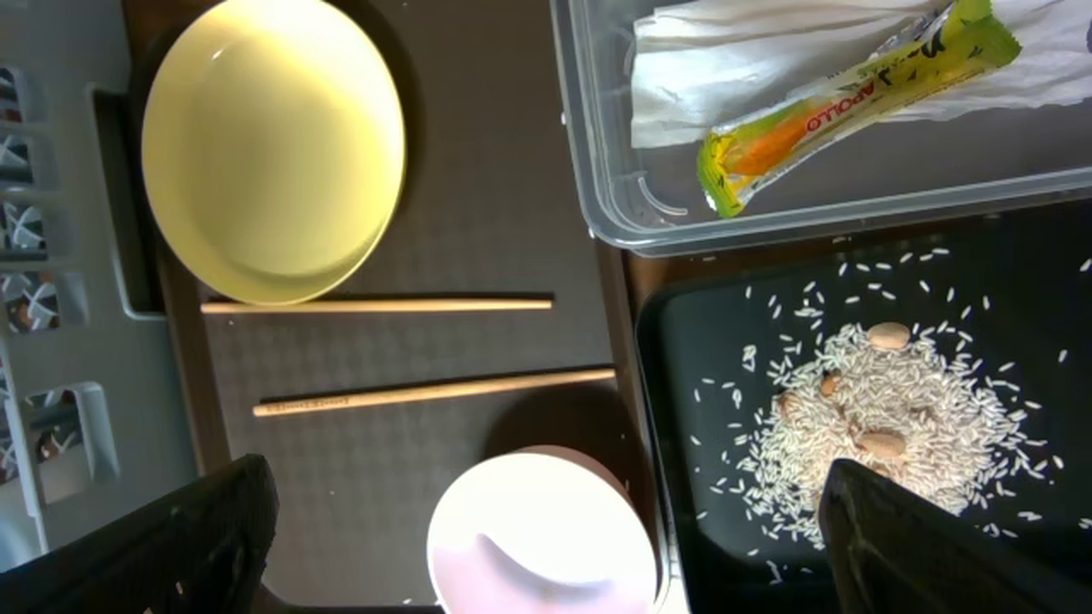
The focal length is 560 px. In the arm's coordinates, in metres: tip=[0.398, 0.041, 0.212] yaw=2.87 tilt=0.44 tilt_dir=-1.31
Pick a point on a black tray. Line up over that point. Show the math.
Black tray: pixel (1017, 254)
Where the gripper would land: (633, 348)
Error right in the picture ≈ 0.180 m
Error up in the picture ≈ 0.050 m
Picture right, in the arm's axes = (cos(yaw), sin(yaw)) = (cos(2.87), sin(2.87)) = (-0.963, 0.268)
Picture up, in the arm's axes = (-sin(yaw), cos(yaw)) = (-0.268, -0.963)
Move = error right * picture right + error up * picture up = 0.180 * (-0.963, 0.268) + 0.050 * (-0.268, -0.963) = (-0.187, 0.000) m
New position = tip + move = (0.398, 0.041) + (-0.187, 0.000) = (0.211, 0.041) m
Distance to move = sqrt((-0.187)^2 + 0.000^2) = 0.187 m
Lined up before moving (within 0.02 m)? 0.187 >= 0.02, so no
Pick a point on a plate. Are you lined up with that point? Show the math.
Plate: pixel (275, 135)
Where the gripper would land: (633, 348)
Error right in the picture ≈ -0.224 m
Error up in the picture ≈ 0.126 m
Picture right, in the arm's axes = (cos(yaw), sin(yaw)) = (cos(2.87), sin(2.87)) = (-0.963, 0.268)
Picture up, in the arm's axes = (-sin(yaw), cos(yaw)) = (-0.268, -0.963)
Move = error right * picture right + error up * picture up = -0.224 * (-0.963, 0.268) + 0.126 * (-0.268, -0.963) = (0.182, -0.181) m
New position = tip + move = (0.398, 0.041) + (0.182, -0.181) = (0.580, -0.140) m
Distance to move = sqrt(0.182^2 + (-0.181)^2) = 0.257 m
Lined up (within 0.02 m)? 0.257 >= 0.02, so no
